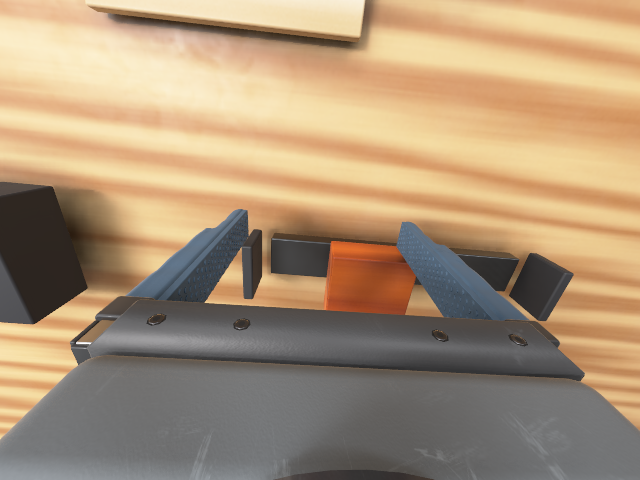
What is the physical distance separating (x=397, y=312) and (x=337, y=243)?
8.5cm

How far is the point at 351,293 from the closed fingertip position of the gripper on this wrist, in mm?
63

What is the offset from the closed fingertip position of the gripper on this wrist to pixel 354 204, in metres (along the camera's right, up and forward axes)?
(0.035, 0.031, 0.067)

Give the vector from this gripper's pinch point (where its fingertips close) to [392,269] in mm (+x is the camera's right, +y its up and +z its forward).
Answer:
(58, -35, -1)

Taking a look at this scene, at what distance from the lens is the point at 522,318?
0.10 metres

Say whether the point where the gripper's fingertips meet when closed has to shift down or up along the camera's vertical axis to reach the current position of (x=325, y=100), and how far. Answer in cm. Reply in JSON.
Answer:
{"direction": "up", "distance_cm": 12.5}

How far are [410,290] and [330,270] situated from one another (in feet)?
0.24

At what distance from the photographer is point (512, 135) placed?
9.70 inches

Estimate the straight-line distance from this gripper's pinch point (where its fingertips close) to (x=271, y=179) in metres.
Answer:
0.10

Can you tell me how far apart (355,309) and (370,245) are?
6.1 cm

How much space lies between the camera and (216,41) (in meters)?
0.21

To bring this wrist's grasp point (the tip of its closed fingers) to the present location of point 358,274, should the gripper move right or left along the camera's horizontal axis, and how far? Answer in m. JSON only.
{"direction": "right", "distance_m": 0.029}

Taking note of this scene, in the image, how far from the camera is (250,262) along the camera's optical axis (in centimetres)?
22.9

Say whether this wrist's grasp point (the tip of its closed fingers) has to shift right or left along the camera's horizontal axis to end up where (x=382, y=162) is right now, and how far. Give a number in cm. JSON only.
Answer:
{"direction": "right", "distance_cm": 6.2}

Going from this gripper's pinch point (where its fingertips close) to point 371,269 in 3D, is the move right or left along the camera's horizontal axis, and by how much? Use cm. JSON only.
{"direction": "right", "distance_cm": 4.0}

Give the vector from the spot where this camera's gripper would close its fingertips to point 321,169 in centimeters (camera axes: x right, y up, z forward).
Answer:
(-0.2, 6.6, 5.1)

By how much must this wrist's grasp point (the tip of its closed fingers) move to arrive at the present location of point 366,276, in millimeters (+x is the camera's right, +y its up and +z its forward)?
(36, -41, 2)

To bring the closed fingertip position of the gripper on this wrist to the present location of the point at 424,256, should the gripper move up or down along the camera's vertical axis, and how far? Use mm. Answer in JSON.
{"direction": "down", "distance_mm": 20}

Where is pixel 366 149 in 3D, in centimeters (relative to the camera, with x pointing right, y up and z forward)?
(4.8, 9.4, 25.2)

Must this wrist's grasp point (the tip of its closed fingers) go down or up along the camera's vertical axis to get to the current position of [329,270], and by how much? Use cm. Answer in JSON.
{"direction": "down", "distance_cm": 3.8}
